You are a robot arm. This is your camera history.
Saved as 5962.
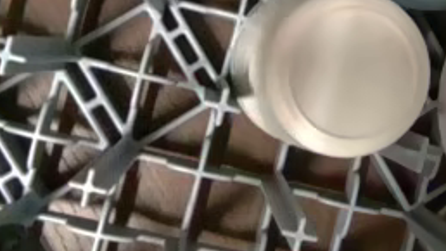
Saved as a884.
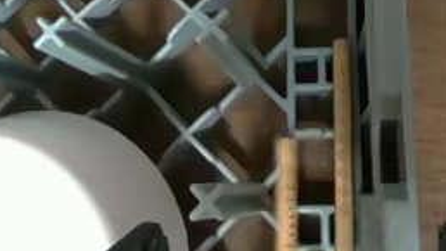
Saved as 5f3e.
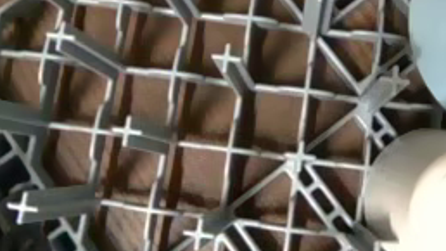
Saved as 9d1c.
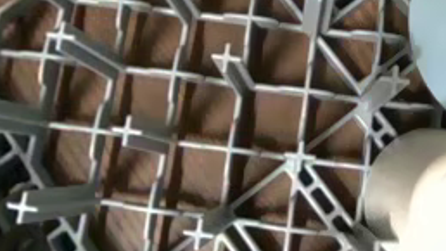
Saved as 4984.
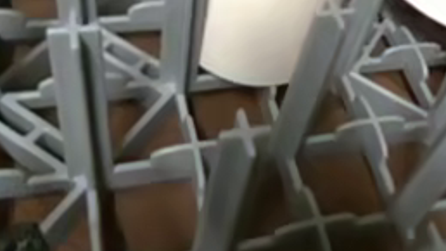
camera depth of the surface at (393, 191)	22.5 cm
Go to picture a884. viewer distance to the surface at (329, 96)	24.2 cm
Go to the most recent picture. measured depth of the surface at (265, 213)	22.7 cm
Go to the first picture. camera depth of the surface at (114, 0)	28.1 cm
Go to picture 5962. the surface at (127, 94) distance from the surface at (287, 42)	11.9 cm
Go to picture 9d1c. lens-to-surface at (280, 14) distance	33.9 cm
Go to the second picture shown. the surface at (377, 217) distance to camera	16.1 cm
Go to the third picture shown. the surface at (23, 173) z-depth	34.7 cm
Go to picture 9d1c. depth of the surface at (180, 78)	33.8 cm
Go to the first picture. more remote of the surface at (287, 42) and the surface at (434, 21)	the surface at (434, 21)
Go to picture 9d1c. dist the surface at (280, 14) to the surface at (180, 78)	7.2 cm
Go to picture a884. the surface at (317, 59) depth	24.1 cm
